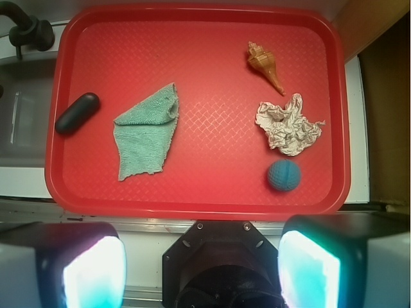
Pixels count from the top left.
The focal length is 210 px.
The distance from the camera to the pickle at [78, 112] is 286 mm.
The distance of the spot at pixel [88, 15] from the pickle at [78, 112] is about 156 mm.
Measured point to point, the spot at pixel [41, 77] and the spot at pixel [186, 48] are 234 mm apart.
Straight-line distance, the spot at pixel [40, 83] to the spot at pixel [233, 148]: 317 mm.
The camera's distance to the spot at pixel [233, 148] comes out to 293 mm.
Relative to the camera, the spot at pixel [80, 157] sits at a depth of 298 mm.
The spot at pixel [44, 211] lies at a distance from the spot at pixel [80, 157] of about 97 mm.
